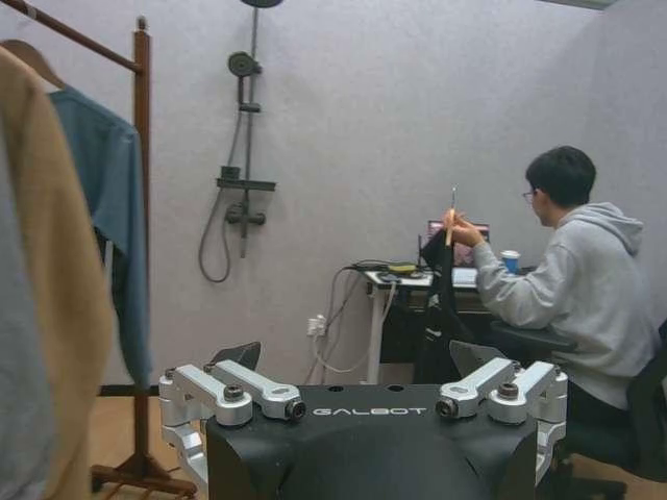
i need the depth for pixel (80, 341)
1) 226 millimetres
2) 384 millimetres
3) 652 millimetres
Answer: 3)
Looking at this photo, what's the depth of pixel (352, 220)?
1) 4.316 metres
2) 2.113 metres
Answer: 2)
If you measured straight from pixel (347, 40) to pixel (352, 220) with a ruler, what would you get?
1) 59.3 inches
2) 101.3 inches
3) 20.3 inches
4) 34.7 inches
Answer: 4)
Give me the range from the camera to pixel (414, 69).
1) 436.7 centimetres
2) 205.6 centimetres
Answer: 2)
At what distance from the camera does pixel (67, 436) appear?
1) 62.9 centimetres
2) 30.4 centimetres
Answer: 1)
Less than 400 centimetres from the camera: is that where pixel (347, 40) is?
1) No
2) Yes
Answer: 2)
